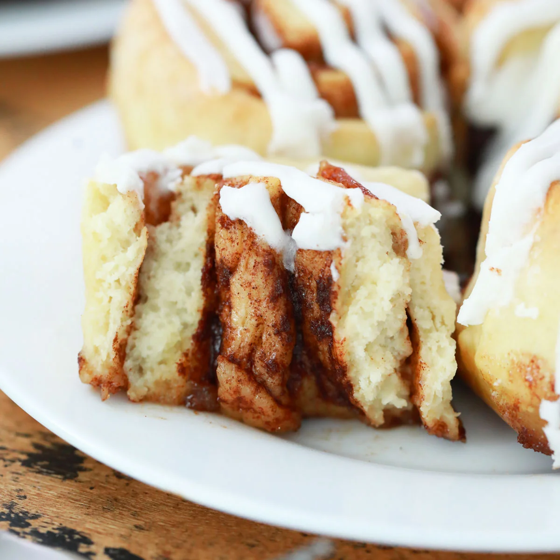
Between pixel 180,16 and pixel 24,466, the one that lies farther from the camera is pixel 180,16.
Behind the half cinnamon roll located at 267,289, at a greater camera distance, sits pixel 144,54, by 0.069 m.
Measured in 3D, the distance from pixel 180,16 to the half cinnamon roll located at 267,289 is 0.100 m.
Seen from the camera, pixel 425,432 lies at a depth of 0.207 m.
